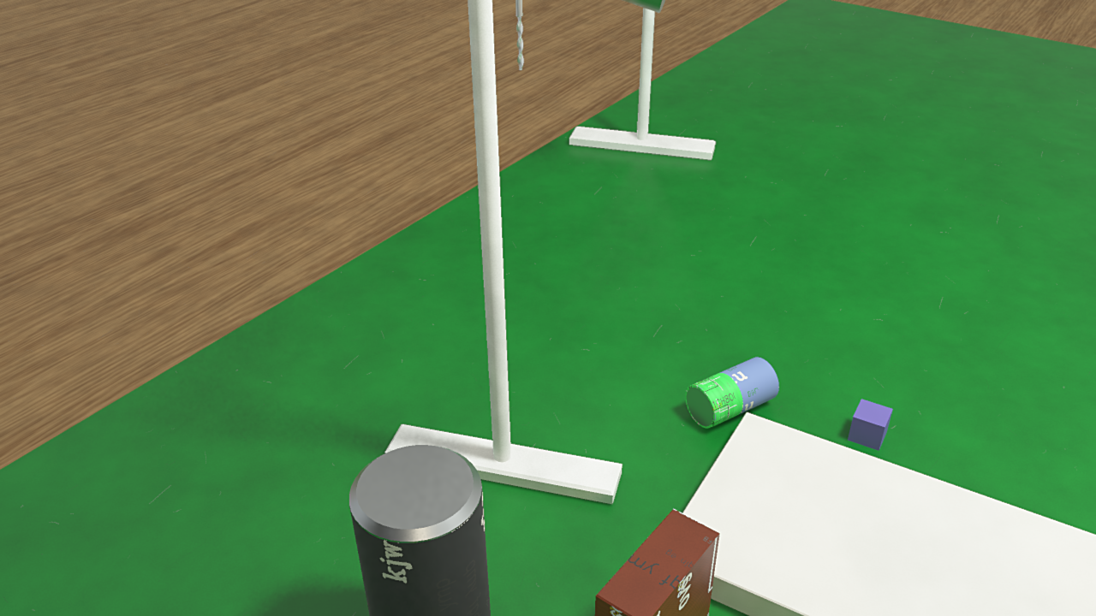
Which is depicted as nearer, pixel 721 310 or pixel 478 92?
pixel 478 92

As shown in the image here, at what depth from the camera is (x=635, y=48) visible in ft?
10.151

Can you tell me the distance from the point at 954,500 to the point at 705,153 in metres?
0.533

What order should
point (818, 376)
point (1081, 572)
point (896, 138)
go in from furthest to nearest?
point (896, 138), point (818, 376), point (1081, 572)

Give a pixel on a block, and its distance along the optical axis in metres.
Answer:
(870,424), 0.656 metres

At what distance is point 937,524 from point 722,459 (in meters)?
0.135

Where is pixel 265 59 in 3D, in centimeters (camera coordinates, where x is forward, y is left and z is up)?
(303.8, 90.5, 79.8)

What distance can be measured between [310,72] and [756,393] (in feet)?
8.388

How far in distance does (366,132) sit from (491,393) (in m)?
2.087

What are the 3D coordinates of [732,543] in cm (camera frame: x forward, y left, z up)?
(56.8, -11.1, -14.1)

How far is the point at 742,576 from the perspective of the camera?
0.548 m

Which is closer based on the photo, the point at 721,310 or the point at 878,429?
the point at 878,429

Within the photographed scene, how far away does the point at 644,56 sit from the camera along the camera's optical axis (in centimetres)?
100.1

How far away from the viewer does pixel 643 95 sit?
3.362ft

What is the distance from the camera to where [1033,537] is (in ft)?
1.870

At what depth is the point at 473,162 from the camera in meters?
2.419

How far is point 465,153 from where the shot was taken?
2.460 m

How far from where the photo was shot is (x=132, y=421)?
2.280 ft
